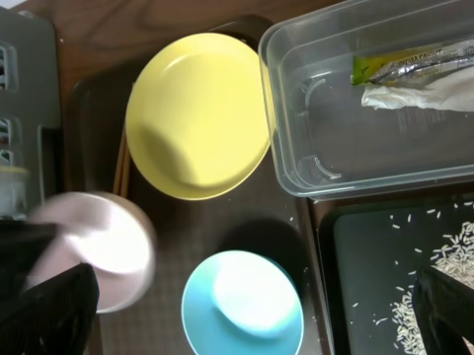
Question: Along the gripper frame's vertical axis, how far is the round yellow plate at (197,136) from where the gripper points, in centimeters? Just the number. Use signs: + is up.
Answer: -4.1

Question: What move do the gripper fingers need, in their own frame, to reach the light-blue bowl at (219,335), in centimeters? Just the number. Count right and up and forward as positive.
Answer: (-3.3, -21.5, 15.9)

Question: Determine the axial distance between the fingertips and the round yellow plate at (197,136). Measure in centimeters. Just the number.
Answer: 28.4

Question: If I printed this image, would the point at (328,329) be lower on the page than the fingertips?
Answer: yes

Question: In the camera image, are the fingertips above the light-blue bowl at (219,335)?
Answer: yes

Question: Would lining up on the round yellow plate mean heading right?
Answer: no

